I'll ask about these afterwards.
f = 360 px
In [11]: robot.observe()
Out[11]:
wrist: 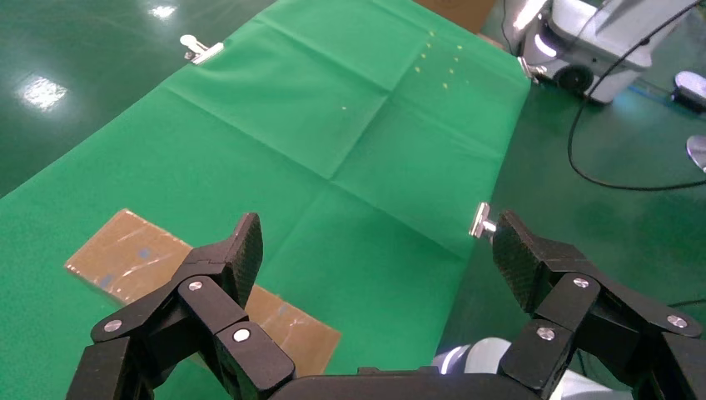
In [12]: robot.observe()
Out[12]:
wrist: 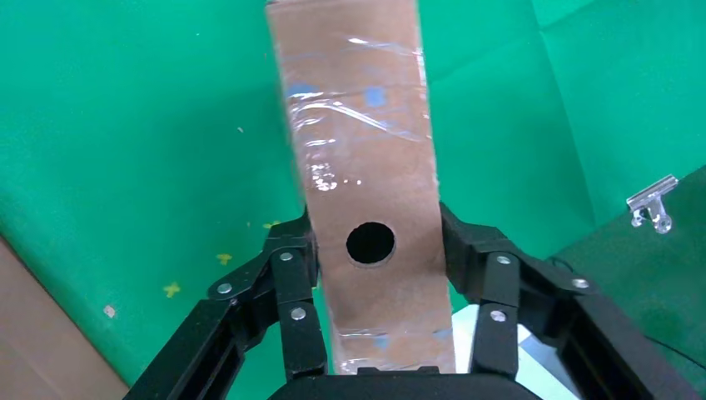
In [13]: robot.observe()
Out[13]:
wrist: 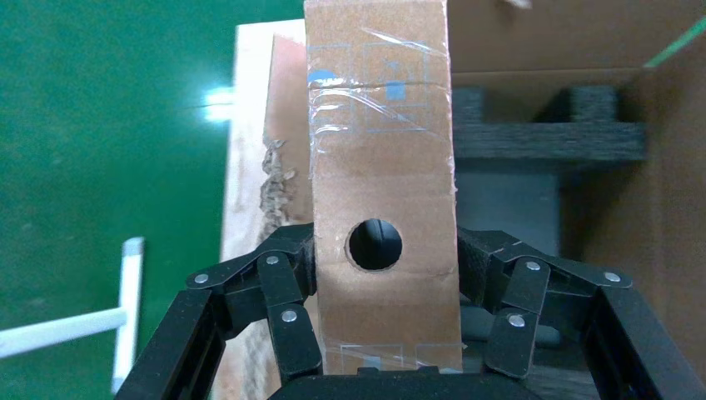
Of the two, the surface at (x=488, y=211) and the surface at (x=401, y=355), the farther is the surface at (x=488, y=211).
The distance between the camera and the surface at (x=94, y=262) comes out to 113.7 cm.
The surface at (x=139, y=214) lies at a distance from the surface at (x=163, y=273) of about 19.6 cm.
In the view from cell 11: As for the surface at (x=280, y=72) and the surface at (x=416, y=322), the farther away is the surface at (x=280, y=72).
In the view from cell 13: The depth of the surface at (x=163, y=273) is 108.7 cm.
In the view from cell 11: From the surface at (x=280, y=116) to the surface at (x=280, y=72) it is 11.1 cm.
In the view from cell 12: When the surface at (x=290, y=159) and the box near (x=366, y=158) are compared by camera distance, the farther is the surface at (x=290, y=159).
